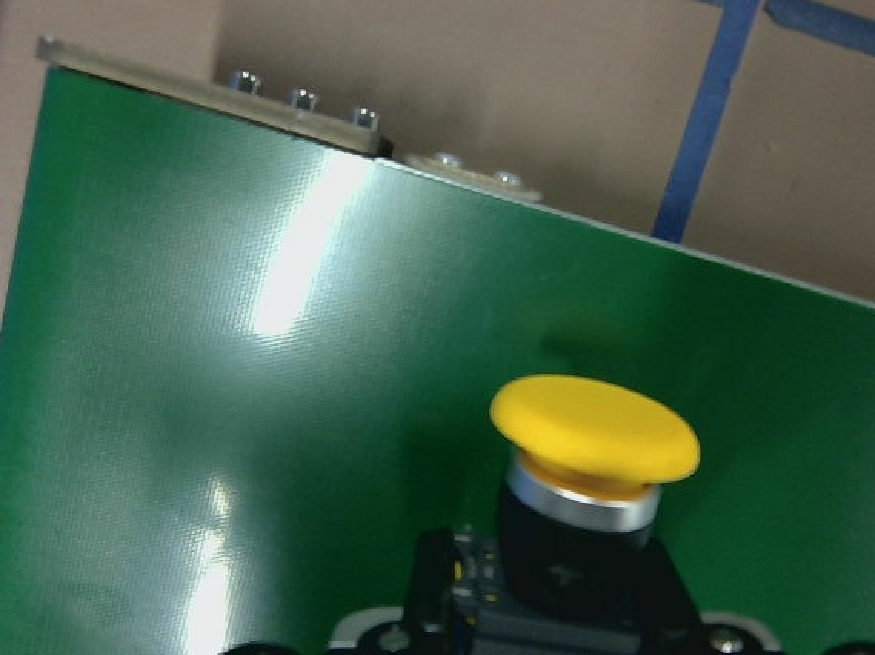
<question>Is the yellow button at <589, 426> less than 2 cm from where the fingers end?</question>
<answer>No</answer>
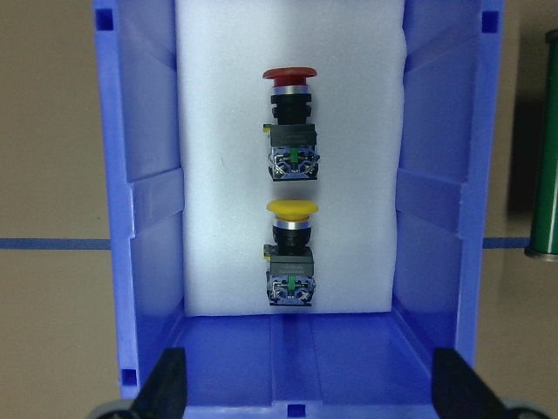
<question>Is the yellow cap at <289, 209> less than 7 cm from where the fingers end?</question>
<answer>No</answer>
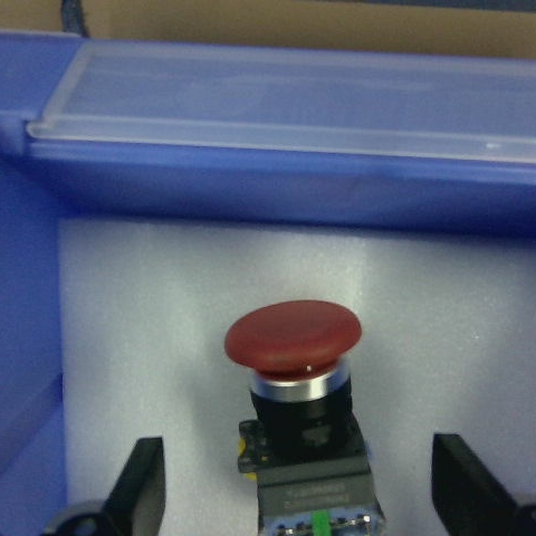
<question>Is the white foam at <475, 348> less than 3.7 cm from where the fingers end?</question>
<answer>No</answer>
